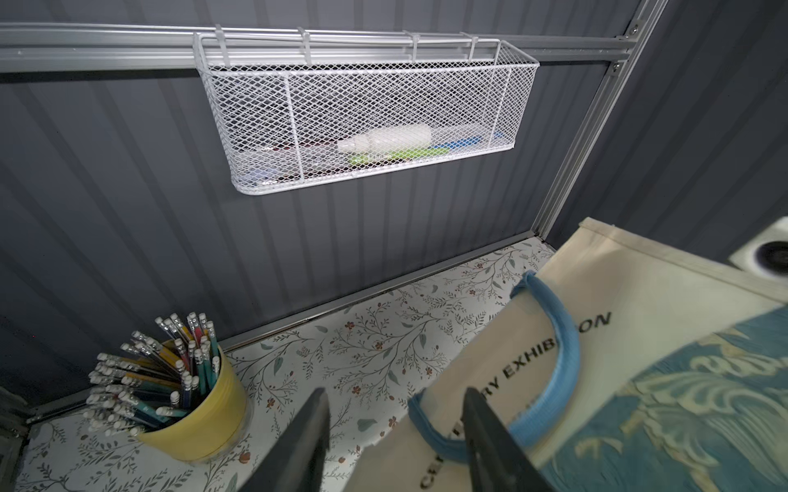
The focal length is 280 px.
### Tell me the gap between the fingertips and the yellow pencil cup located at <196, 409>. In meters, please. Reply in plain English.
Distance from the fingertips to the yellow pencil cup located at <196, 409>: 0.340 meters.

